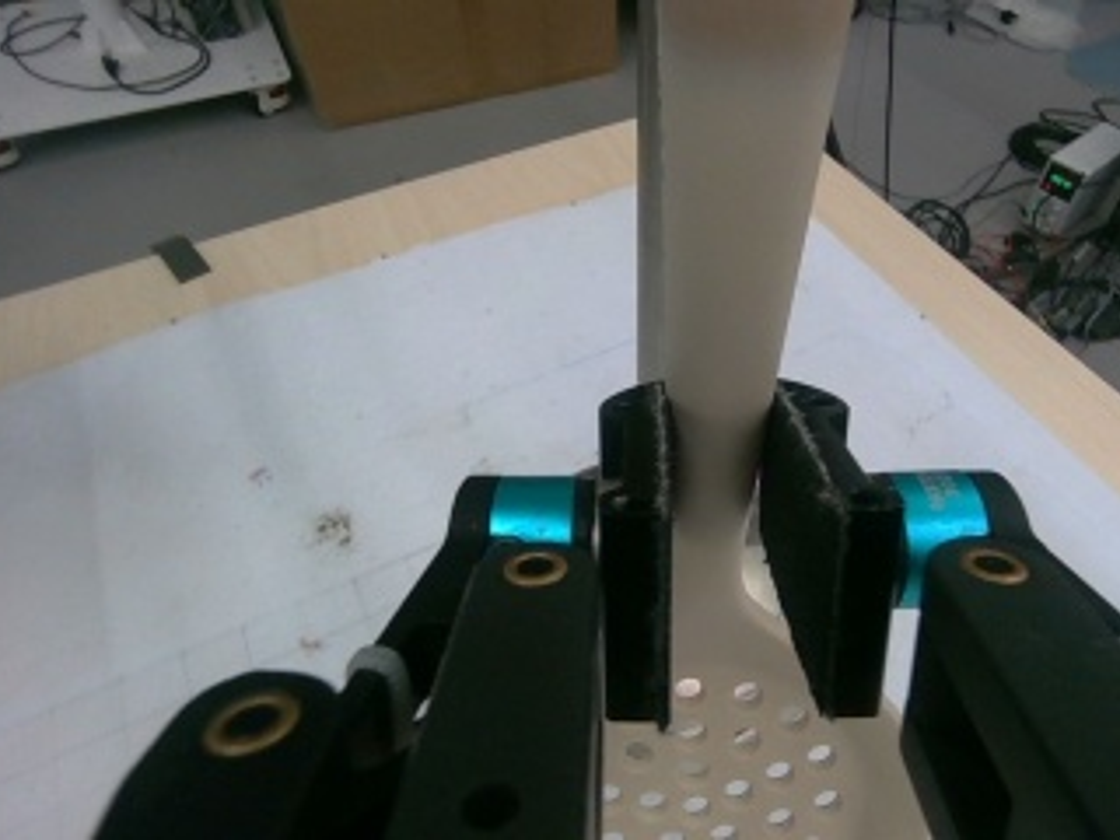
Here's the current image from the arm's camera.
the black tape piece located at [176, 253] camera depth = 495 mm
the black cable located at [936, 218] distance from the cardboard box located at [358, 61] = 1293 mm
